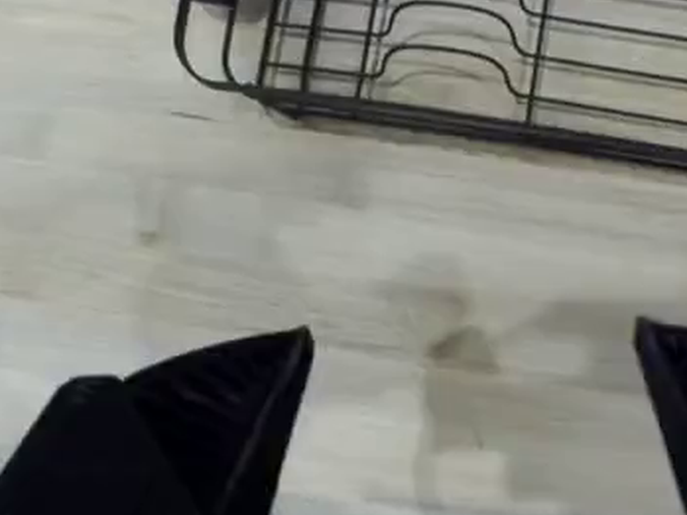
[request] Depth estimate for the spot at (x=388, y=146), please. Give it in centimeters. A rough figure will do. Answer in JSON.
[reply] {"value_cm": 47}
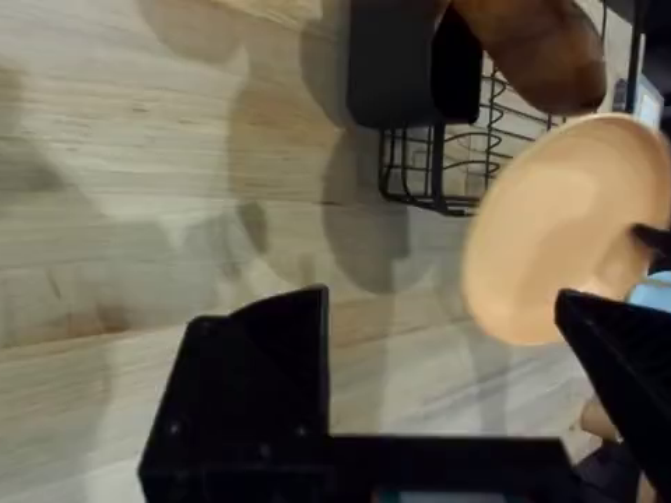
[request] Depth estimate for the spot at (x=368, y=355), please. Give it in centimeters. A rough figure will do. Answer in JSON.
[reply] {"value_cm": 51}
